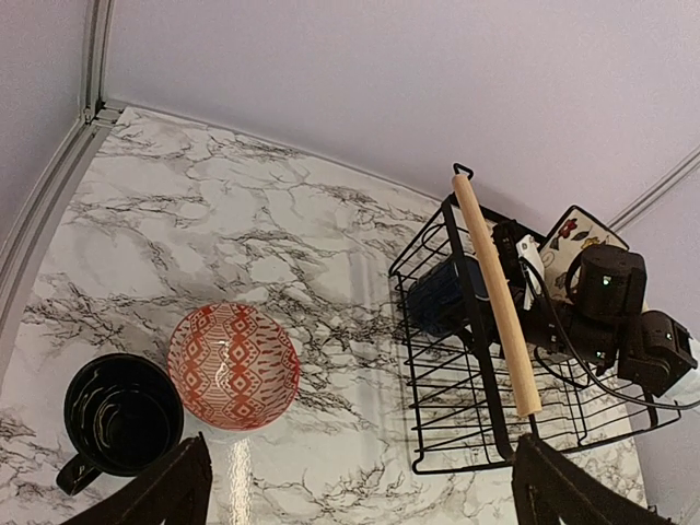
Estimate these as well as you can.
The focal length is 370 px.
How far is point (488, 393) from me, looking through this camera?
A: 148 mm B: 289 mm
B

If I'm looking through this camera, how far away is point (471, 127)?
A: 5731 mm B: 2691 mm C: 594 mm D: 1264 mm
C

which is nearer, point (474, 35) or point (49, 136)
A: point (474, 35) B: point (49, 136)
B

